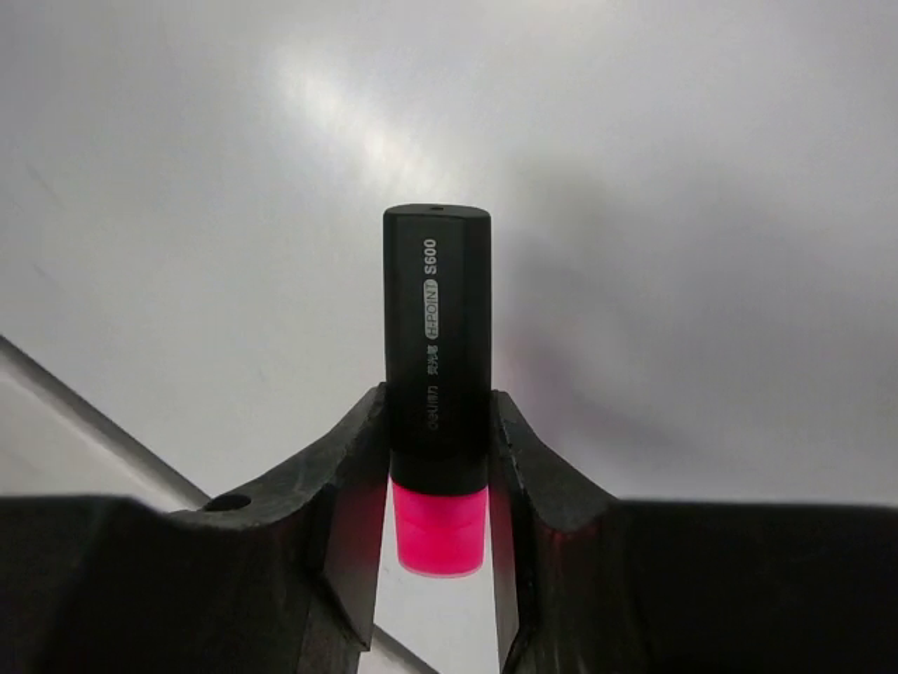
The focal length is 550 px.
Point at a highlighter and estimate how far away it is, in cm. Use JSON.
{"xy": [438, 302], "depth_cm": 12.2}
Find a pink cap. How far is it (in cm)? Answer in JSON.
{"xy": [441, 530], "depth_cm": 13.8}
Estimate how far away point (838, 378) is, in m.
0.164
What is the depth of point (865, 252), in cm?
14.9
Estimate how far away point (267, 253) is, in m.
0.182
